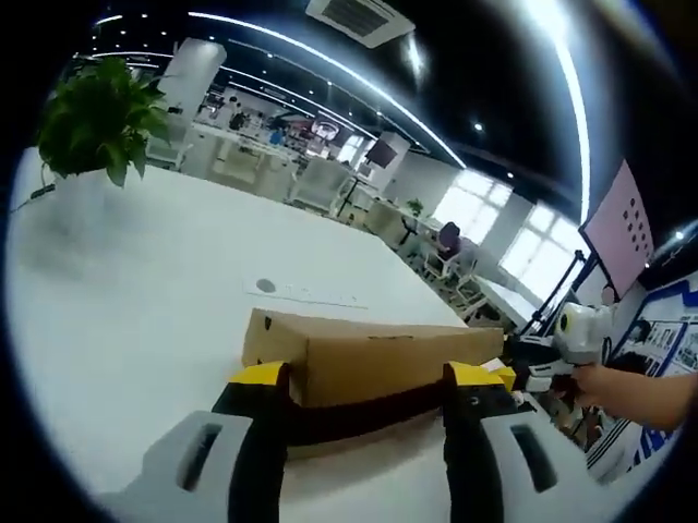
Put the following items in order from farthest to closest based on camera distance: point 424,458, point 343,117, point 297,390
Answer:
point 343,117 → point 424,458 → point 297,390

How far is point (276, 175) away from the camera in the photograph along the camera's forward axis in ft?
8.383

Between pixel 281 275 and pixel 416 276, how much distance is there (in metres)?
0.649

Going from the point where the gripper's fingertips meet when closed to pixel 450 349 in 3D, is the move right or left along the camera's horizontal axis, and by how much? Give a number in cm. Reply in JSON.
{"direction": "right", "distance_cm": 7.5}

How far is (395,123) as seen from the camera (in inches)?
193.06

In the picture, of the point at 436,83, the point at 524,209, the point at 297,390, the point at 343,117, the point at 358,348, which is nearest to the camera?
the point at 297,390

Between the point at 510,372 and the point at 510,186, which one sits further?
the point at 510,186

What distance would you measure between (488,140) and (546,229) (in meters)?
2.116

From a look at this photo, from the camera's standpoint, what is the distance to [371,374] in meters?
0.119

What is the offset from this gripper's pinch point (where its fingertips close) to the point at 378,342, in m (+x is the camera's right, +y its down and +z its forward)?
(0.012, -0.007, 0.002)

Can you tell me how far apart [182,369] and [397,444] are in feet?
0.976

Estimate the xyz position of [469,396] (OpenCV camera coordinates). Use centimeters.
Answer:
(4.4, 5.4, 7.7)

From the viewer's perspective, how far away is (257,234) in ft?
1.898

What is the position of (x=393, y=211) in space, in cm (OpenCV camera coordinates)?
(55.5, -97.2, 406.6)

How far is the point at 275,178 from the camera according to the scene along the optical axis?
8.400ft

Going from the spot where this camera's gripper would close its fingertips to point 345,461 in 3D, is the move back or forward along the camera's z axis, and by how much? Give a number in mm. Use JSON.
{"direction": "forward", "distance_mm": 74}

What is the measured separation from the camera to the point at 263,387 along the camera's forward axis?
0.274 ft

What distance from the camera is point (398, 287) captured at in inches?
30.39

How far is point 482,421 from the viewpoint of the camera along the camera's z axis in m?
0.059

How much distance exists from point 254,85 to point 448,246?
6062 mm

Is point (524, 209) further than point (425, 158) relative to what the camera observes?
No

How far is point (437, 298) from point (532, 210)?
454.2cm

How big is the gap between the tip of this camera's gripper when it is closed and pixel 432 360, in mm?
65

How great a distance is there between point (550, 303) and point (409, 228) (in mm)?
2632

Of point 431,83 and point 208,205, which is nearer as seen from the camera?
point 208,205

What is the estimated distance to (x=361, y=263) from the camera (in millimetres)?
786

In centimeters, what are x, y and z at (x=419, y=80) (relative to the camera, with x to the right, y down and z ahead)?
(88.9, -290.3, 265.1)
